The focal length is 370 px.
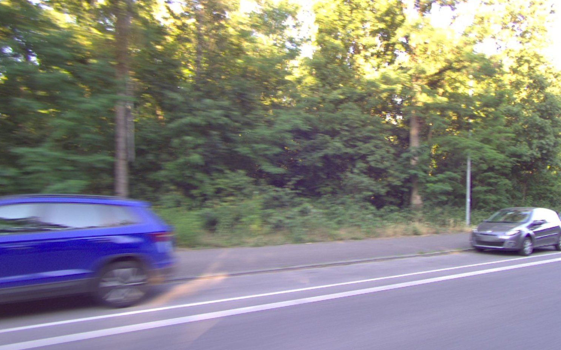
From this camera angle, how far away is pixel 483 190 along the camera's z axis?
2411cm

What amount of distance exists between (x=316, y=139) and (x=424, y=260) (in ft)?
37.3

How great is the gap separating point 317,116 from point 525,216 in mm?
10786

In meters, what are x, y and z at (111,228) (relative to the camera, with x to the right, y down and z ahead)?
(-2.46, 0.75, 5.53)

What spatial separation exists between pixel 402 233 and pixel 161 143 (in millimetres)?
10233

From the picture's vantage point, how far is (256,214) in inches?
520

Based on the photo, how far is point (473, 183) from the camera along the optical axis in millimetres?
21590

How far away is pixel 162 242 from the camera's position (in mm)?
5849

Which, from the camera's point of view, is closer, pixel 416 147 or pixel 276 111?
pixel 276 111

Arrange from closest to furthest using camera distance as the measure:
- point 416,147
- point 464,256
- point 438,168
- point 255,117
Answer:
point 464,256, point 255,117, point 416,147, point 438,168

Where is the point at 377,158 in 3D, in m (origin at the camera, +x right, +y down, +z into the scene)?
(4.67, -0.75, 17.63)

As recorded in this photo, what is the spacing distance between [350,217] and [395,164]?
4.65 metres

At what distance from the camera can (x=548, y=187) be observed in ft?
86.0

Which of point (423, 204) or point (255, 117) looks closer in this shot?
point (255, 117)

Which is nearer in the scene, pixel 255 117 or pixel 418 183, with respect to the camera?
pixel 255 117

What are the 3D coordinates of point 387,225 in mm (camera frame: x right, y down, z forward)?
(4523, 2041, 15334)

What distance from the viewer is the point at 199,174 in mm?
14235

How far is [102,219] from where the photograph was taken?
555cm

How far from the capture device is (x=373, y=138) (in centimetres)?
1816

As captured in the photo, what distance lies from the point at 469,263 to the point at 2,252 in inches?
358

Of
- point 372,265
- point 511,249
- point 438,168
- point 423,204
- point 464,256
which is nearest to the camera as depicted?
point 372,265

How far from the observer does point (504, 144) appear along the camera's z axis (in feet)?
73.7

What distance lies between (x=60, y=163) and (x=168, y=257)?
7181 millimetres
